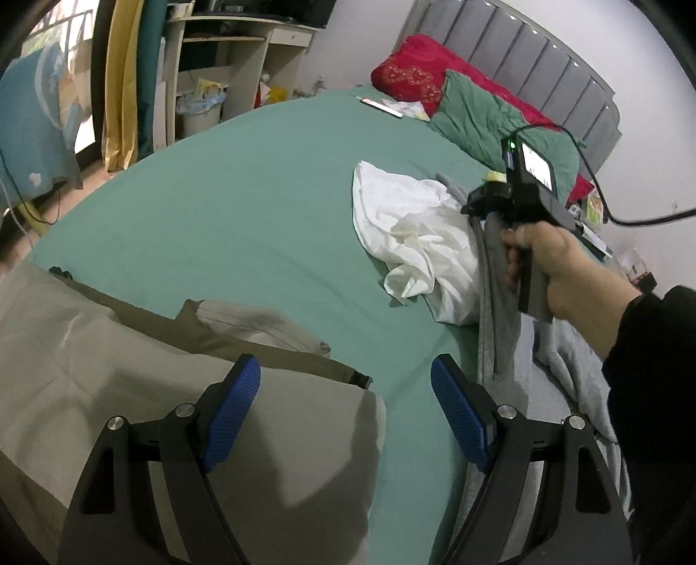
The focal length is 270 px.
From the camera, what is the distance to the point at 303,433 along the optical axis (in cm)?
10.6

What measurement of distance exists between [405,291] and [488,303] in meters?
0.09

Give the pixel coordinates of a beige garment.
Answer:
(130,370)

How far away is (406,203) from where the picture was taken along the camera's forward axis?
1.176 feet

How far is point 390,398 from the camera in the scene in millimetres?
207

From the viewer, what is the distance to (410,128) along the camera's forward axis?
2.371 feet

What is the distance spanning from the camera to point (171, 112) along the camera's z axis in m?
0.77

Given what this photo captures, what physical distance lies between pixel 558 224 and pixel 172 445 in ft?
0.88

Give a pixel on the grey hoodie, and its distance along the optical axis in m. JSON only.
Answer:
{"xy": [499, 304], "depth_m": 0.248}

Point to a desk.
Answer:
[235,56]

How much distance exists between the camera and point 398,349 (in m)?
0.24

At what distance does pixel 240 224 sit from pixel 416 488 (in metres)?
0.30

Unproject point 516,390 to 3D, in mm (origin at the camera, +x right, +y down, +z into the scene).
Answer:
(171, 103, 211)

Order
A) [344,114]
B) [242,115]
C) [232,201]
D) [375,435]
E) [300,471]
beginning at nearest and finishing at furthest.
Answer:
1. [300,471]
2. [375,435]
3. [232,201]
4. [242,115]
5. [344,114]

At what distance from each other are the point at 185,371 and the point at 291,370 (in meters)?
0.05

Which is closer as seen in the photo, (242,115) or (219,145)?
(219,145)

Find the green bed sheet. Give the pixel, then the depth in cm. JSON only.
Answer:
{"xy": [243, 209], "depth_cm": 28.0}

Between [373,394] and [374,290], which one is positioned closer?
[373,394]

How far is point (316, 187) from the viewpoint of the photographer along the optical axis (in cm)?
34.7

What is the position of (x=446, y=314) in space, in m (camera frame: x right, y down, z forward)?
(0.110, 0.031, 0.271)

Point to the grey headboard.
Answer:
(543, 61)

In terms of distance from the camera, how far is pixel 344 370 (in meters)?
0.14

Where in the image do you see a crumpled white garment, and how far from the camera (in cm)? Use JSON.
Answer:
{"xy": [413, 234], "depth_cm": 27.6}
